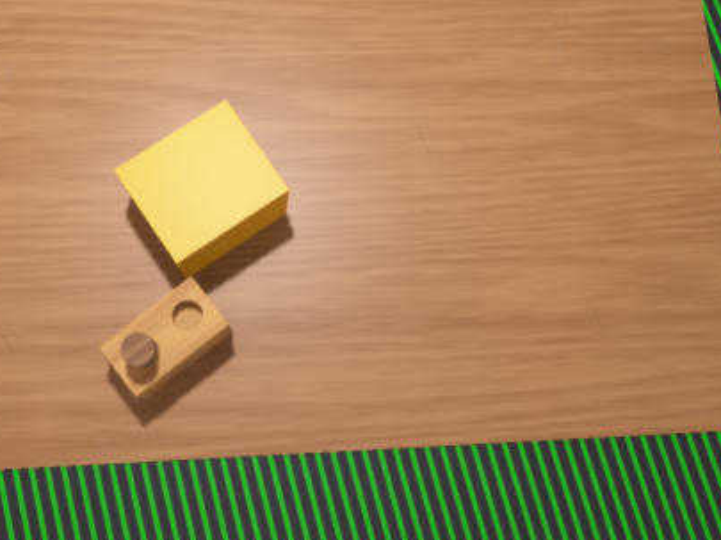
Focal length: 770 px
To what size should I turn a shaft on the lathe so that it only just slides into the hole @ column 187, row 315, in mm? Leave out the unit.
17
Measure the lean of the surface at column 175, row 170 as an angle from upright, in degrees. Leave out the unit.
90
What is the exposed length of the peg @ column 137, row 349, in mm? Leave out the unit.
20
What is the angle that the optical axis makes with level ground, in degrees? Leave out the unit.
78
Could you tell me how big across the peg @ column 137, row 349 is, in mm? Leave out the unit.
17
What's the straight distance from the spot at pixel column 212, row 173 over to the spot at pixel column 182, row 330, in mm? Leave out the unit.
85
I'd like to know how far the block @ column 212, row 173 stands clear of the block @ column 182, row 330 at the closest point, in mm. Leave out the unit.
7
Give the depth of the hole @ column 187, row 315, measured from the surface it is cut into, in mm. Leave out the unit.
9
